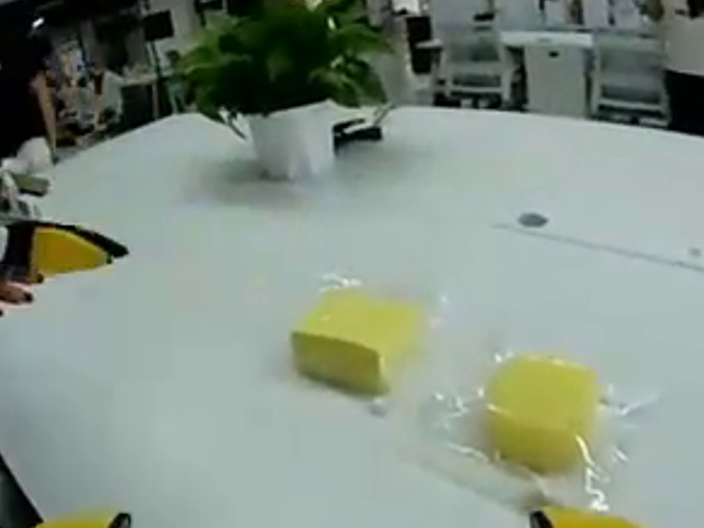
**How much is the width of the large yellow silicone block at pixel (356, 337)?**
3.6 inches

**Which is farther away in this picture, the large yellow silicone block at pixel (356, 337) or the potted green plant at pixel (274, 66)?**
The potted green plant

